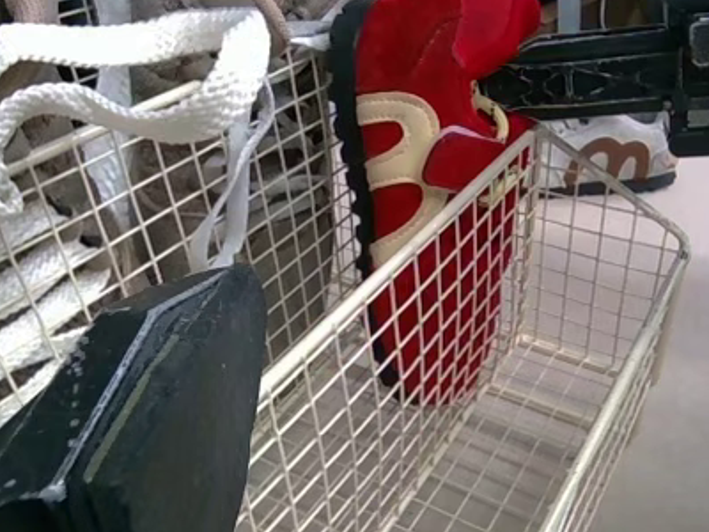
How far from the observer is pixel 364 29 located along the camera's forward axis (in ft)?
0.77

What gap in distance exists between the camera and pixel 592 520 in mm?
280

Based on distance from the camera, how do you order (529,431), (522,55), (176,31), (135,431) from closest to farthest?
1. (135,431)
2. (176,31)
3. (522,55)
4. (529,431)

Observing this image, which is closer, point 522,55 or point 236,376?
point 236,376

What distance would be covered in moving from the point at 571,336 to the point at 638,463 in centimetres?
8.9

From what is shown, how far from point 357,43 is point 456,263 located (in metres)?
0.09

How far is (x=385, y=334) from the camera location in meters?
0.27

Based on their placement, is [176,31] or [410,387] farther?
[410,387]

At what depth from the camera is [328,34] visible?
0.793 ft

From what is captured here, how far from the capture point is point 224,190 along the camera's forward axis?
8.98 inches

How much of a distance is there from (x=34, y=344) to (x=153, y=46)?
89mm

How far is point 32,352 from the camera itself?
200 mm

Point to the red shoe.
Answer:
(429, 211)

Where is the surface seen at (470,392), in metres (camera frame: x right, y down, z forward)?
(0.057, 0.061, 0.338)

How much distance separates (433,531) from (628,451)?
9.8cm

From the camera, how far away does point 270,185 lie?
0.26 meters

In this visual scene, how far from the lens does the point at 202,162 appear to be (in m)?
0.23

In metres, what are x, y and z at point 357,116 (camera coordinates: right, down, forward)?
(0.001, -0.052, 0.240)
